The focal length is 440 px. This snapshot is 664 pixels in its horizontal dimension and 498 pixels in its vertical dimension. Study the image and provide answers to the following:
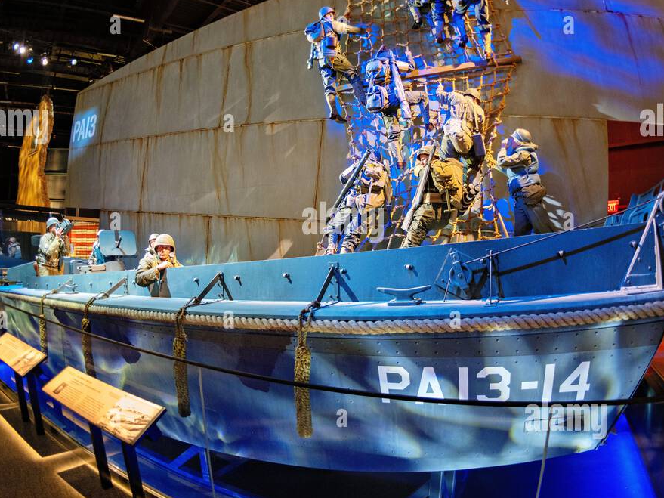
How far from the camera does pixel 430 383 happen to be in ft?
7.47

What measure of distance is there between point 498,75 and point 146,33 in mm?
8430

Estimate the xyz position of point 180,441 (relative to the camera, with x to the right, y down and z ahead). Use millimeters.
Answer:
(-1217, 1552, 3536)

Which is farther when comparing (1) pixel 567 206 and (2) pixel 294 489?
(1) pixel 567 206

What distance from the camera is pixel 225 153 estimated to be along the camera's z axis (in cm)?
775

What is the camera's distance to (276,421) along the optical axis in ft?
9.01

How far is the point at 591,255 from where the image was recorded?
239 centimetres

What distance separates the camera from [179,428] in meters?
3.29

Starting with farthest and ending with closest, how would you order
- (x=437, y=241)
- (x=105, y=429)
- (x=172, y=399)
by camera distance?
1. (x=437, y=241)
2. (x=172, y=399)
3. (x=105, y=429)

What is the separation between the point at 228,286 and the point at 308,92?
14.0 feet

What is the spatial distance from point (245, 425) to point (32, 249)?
10347 millimetres

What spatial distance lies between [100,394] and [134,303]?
176cm

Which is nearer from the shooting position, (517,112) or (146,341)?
(146,341)

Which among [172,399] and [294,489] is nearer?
[294,489]

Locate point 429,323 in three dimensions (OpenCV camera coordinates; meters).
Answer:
(0.49, 0.38, 2.20)

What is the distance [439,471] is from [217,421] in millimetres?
1515

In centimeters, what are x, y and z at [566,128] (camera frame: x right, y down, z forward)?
(290, -149, 540)

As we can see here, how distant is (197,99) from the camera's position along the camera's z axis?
8322mm

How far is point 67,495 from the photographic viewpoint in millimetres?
2291

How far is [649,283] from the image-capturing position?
2.18 meters

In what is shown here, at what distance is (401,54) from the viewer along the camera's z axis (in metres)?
6.14

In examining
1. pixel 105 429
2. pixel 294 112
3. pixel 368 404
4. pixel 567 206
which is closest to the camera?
pixel 105 429

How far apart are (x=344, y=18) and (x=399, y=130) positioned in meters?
1.67
